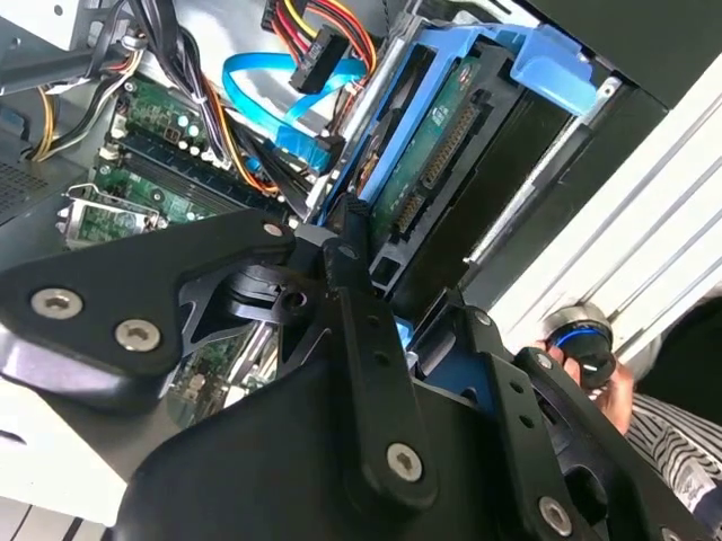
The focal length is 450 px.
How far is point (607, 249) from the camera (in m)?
0.41
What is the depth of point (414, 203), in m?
0.13
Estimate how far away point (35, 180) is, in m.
0.32
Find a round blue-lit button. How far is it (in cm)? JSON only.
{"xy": [581, 343], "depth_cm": 41.1}
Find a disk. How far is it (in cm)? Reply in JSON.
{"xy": [439, 158], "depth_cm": 12.2}
